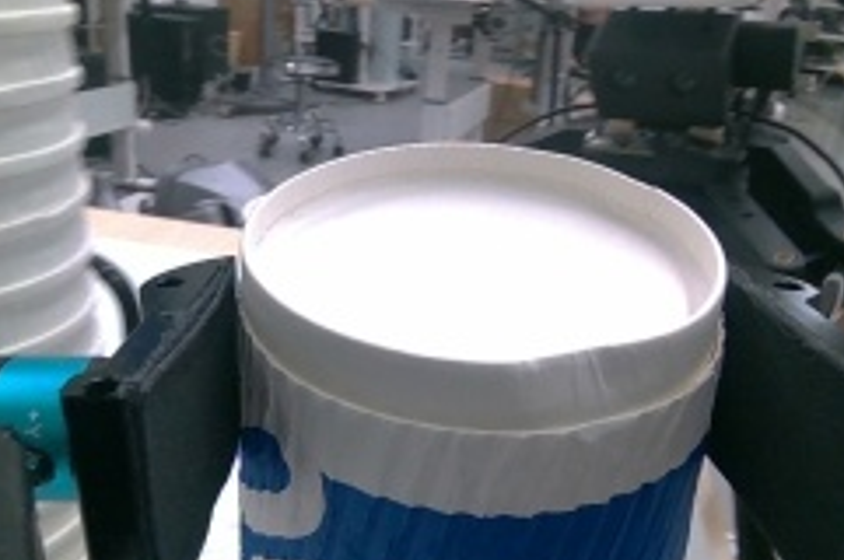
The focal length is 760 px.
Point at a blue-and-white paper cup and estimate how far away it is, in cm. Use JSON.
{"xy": [418, 453], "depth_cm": 7.7}
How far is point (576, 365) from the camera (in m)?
0.075
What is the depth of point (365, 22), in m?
4.620
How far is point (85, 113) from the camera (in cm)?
244.8
